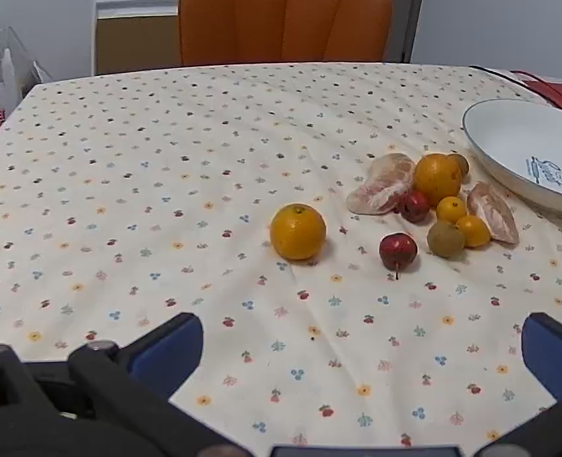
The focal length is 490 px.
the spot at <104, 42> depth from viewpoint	173.4 centimeters
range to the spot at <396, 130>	50.7 centimeters
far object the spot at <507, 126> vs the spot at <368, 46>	the spot at <368, 46>
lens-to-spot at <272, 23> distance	107.4 centimeters
